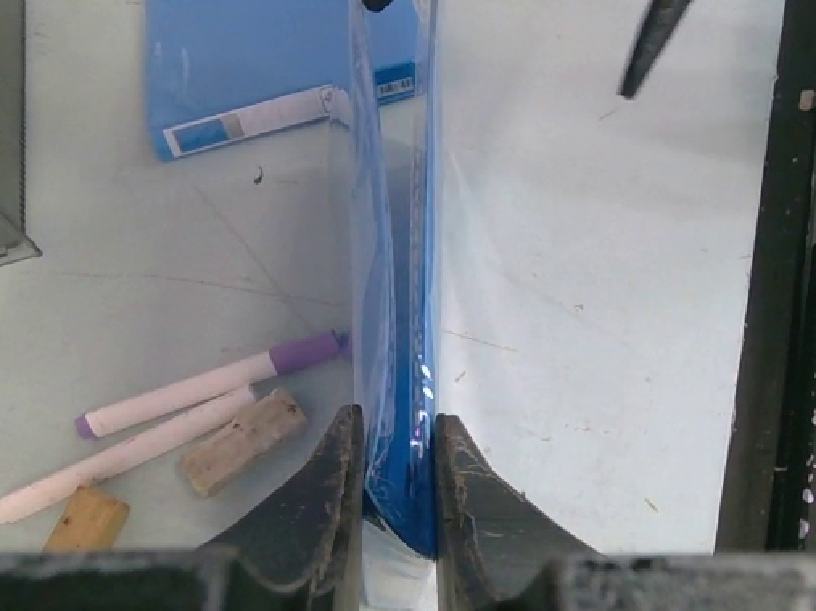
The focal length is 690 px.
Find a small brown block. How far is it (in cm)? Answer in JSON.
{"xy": [269, 422], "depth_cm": 29.6}
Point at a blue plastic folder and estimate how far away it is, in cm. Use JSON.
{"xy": [250, 60], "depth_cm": 39.2}
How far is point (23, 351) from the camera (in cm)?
33.8
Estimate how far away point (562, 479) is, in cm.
28.3
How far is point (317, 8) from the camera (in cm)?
41.0
